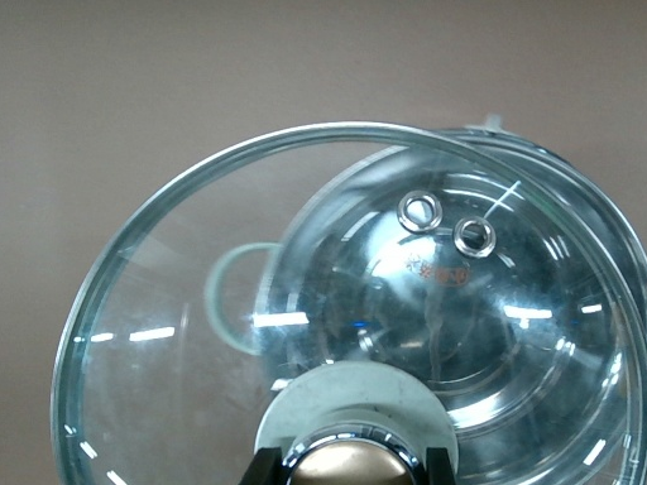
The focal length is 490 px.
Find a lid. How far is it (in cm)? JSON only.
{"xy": [434, 264], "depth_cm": 20.6}
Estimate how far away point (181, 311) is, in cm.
25.5
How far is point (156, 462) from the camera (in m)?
0.222
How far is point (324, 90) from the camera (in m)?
0.404
